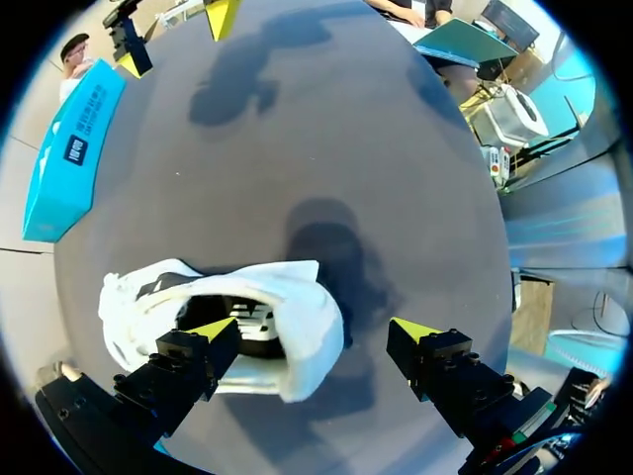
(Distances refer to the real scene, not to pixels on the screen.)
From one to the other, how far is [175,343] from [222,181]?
7.35 inches

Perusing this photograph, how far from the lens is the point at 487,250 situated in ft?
0.635

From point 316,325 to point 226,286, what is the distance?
5.7 centimetres

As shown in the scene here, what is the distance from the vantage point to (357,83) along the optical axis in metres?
0.214

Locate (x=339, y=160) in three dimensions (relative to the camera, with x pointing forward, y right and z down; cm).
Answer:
(20.5, 2.6, -8.4)

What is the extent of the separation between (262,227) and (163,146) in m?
0.199

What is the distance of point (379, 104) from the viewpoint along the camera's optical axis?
21.1 centimetres

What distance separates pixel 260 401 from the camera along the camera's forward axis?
18.5 cm

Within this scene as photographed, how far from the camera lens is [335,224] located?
7.87 inches

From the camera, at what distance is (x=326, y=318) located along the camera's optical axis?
0.346 feet

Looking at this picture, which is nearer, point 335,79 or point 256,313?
point 256,313

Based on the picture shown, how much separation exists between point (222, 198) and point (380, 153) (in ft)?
0.581

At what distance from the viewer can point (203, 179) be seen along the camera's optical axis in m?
0.207

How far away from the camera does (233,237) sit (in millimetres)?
201

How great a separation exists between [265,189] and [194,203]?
0.282 feet

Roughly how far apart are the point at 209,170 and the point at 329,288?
185 mm

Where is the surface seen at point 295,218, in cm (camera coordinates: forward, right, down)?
(20.1, -1.9, -2.3)

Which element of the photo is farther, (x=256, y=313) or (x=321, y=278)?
(x=321, y=278)

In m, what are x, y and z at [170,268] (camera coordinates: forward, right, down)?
(0.185, -0.155, 0.029)

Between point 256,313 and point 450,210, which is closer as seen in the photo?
point 256,313

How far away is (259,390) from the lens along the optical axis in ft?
0.347
